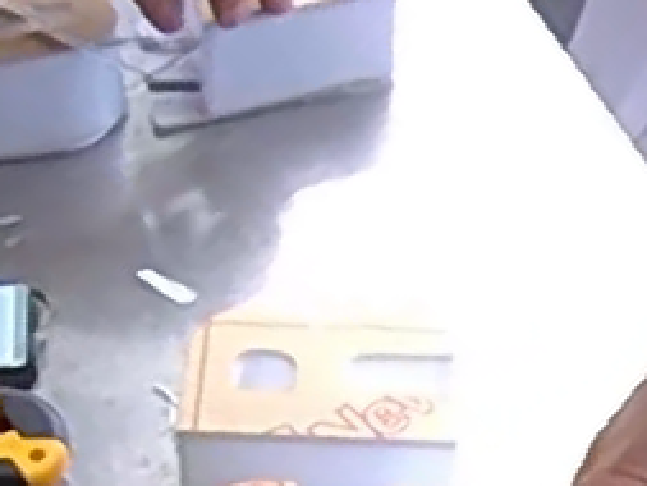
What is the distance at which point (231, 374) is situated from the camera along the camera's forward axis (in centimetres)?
49.2

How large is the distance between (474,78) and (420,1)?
5.0 cm

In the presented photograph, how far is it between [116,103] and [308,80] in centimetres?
8.0

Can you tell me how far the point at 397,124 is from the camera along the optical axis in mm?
709

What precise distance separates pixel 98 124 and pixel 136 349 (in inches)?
5.07

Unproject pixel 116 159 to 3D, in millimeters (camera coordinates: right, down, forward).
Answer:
(-85, -34, 665)

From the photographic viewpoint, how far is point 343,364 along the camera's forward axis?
19.51 inches

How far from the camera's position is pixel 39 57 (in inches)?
25.06

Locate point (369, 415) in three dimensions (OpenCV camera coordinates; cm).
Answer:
(1.3, 5.0, 47.6)

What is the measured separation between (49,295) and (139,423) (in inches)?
2.83

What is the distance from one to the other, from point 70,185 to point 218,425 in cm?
20.8

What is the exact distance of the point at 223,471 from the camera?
0.49 m

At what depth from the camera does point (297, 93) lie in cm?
68.0

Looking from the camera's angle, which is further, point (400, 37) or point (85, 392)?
point (400, 37)

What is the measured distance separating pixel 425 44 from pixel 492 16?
1.22 inches

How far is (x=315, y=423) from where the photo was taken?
47.4cm

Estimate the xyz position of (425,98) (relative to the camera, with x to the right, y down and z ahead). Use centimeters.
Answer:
(4.3, -6.2, 71.1)

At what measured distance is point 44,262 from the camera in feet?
1.98

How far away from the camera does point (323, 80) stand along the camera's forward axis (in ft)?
2.23

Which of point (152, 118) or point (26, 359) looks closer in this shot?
point (26, 359)
